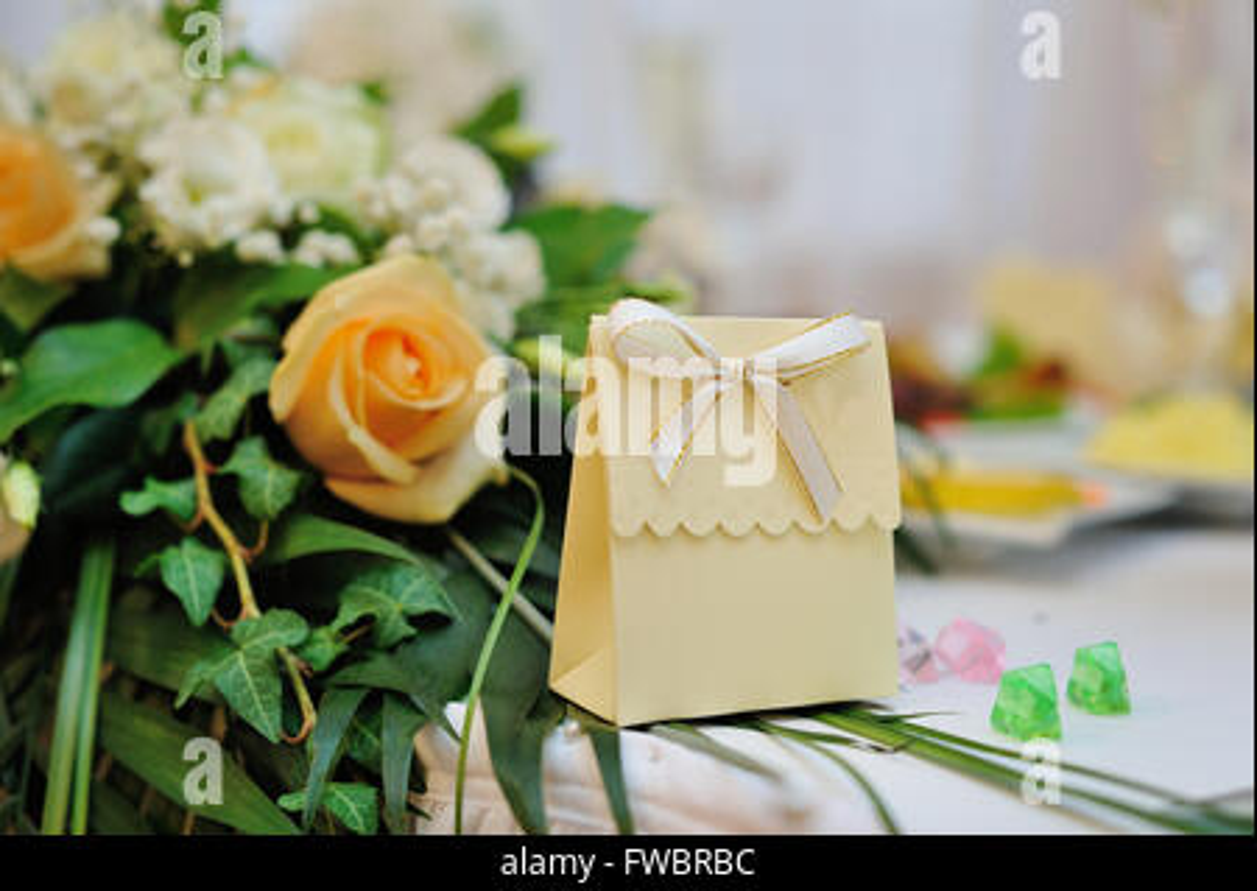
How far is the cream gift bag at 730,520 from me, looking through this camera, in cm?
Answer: About 39cm.
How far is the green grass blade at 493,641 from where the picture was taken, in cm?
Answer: About 41cm.
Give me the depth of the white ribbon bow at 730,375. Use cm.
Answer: About 39cm.
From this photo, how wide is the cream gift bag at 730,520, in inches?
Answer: About 3in.
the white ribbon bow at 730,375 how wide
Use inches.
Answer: About 2in.
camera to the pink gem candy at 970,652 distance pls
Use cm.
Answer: About 43cm.
